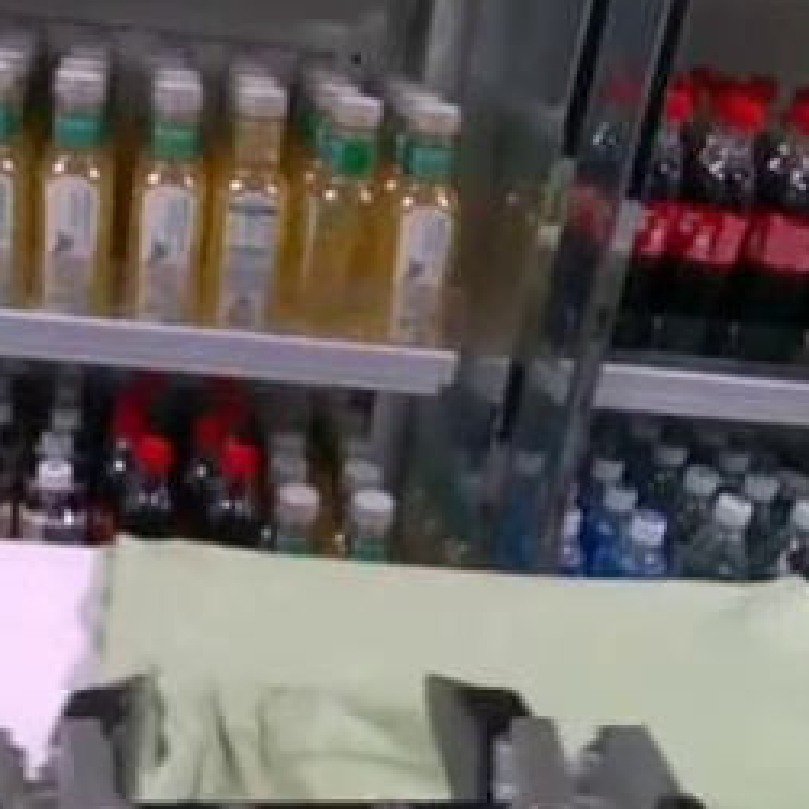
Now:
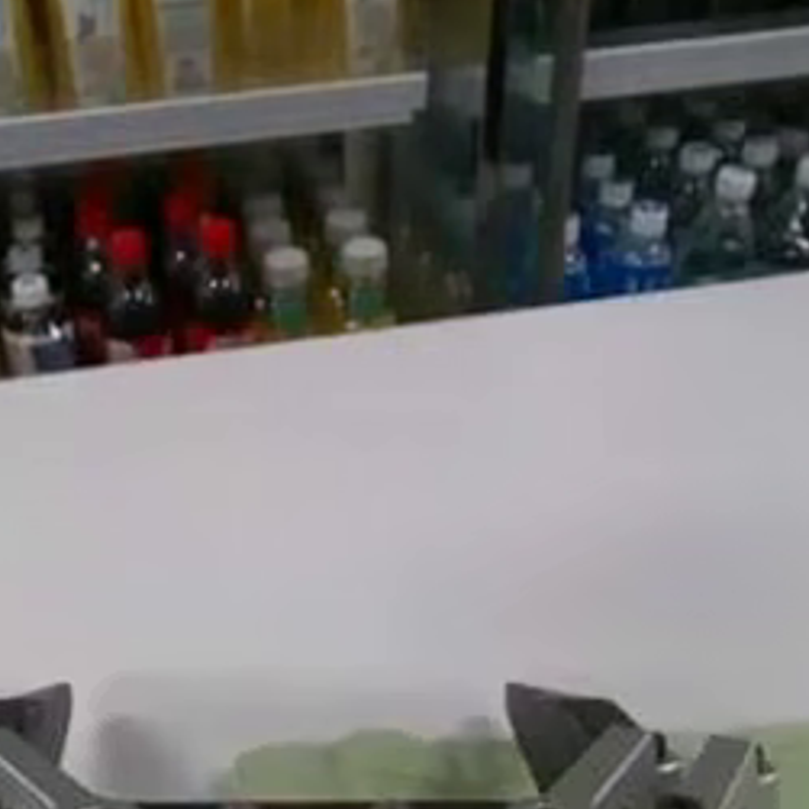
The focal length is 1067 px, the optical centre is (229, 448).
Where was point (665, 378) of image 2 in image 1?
[605, 656]
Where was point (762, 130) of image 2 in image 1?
[764, 468]
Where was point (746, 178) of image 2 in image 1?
[743, 509]
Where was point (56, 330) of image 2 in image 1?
[70, 516]
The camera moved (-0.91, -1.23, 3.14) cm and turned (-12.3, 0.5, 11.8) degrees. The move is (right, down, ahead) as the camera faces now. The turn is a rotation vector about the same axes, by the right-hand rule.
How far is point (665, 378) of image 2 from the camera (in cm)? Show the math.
In image 1: (605, 656)
Lens distortion: small
Corrected for the turn = (605, 656) rotated by (12.3, -0.5, -11.8) degrees = (601, 347)
Parallax in x = 601 - 665 = -64 px
Pixels from centre = 601 - 229 = 372 px
Depth = (focal length · move right - pixels from centre · move ahead) / parallax = (1067 · (-0.91) - 372 · 3.14) / (-64) = (-970.97 - 1168.08) / (-64) = -2139.05 / (-64) = 33.4 cm
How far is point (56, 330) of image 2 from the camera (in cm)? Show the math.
In image 1: (70, 516)
Lens distortion: small
Corrected for the turn = (70, 516) rotated by (12.3, -0.5, -11.8) degrees = (53, 320)
Parallax in y = 320 - 330 = -10 px
Pixels from centre = 320 - 448 = -128 px
Depth = (focal length · move down - pixels from centre · move ahead) / parallax = (1067 · (-1.23) - (-128) · 3.14) / (-10) = (-1312.41 - (-401.92)) / (-10) = -910.49 / (-10) = 91.0 cm
